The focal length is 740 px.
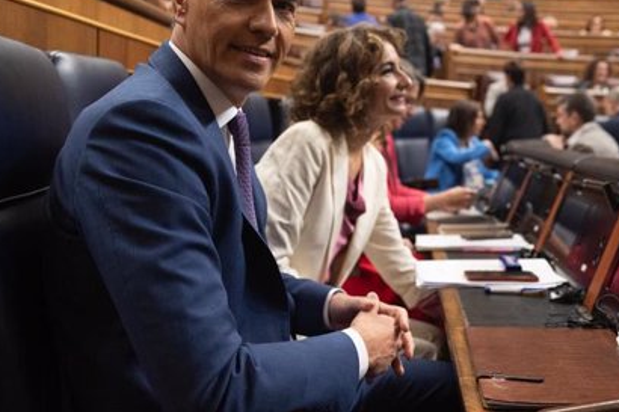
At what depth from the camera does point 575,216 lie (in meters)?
1.71

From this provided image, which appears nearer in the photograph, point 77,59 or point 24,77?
point 24,77

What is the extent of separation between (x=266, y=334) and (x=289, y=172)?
25.5 inches

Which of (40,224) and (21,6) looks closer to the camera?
(40,224)

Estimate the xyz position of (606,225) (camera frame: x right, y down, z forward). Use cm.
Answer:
(60, 4, 146)

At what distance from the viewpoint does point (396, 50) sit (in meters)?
1.83

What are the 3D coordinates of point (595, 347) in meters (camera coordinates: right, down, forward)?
(0.44, 0.22, 1.10)

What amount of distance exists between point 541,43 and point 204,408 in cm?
716

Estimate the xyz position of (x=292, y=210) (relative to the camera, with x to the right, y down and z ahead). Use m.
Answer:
(-0.03, 0.01, 1.55)

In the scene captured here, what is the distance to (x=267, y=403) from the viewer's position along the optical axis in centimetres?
79

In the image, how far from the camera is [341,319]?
3.81ft

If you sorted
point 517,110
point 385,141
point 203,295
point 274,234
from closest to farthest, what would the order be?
1. point 203,295
2. point 274,234
3. point 385,141
4. point 517,110

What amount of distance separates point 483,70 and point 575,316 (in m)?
6.02

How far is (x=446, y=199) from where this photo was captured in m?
2.42

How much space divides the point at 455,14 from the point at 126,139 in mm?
10473

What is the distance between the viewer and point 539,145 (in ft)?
9.33

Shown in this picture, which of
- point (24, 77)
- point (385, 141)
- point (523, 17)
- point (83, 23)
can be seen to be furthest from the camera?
point (523, 17)

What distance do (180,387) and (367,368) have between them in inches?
10.8

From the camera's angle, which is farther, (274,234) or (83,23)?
(83,23)

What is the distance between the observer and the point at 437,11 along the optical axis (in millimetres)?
10144

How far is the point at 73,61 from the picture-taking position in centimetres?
125

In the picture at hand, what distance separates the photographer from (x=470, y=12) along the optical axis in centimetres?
734

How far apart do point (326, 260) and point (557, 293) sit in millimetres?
502
